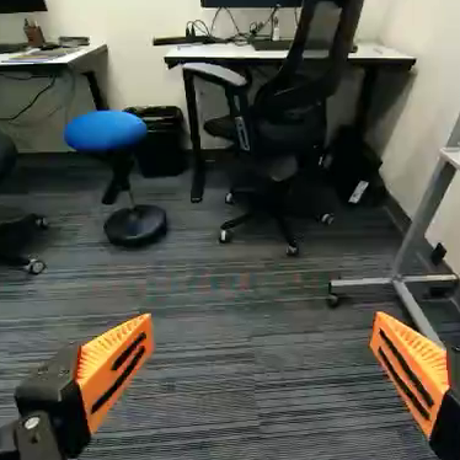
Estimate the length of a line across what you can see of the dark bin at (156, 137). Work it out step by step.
Physical size ≈ 44.3 cm
Endpoints: (153, 108), (160, 176)
Size in the image = √((160 - 153)² + (176 - 108)²) = 68 px
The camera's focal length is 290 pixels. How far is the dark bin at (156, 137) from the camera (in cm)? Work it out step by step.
Distance = focal length · physical size / size in the image = 290 · 44.3 / 68 = 188.9 cm
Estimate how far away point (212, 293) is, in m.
1.286
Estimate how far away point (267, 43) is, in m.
1.590
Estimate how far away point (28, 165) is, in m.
2.136
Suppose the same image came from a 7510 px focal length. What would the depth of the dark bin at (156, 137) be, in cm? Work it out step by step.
Distance = focal length · physical size / size in the image = 7510 · 44.3 / 68 = 4892.5 cm
